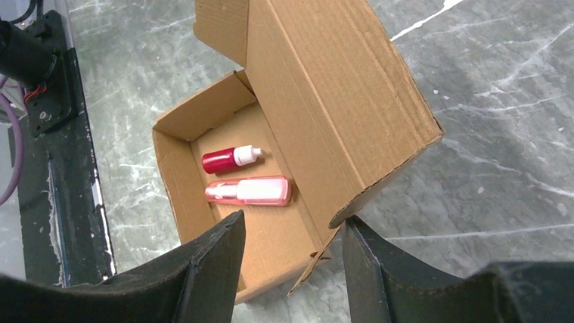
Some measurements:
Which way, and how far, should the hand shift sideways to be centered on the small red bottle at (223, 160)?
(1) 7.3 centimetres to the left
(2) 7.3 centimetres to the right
(1)
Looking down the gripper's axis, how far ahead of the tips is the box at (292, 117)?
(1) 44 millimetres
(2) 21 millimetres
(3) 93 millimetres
(3)
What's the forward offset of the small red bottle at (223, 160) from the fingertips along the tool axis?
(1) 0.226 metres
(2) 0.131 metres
(2)
